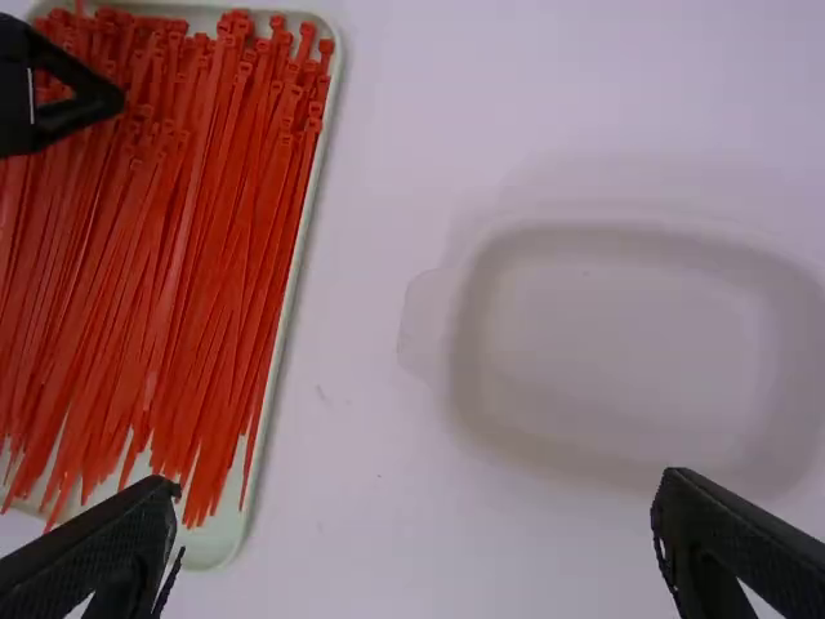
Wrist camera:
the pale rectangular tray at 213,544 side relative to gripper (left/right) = left
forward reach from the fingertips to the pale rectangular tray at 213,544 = 0.161 m
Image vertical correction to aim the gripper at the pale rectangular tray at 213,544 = down
